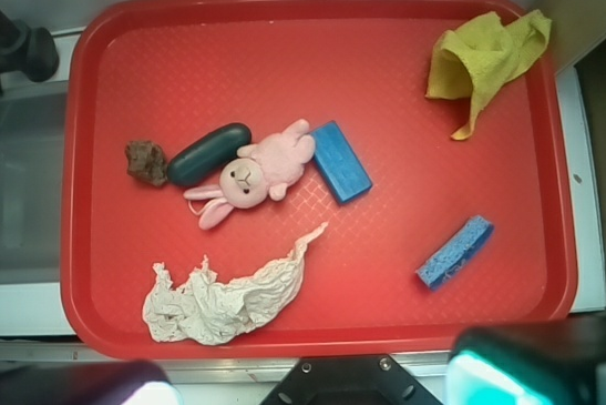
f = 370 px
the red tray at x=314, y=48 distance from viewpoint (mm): 311
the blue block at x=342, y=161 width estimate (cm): 3.1
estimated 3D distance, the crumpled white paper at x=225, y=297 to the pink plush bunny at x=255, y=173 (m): 0.096
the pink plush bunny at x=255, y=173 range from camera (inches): 10.9
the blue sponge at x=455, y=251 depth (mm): 273
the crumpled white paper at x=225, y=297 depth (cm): 26.8
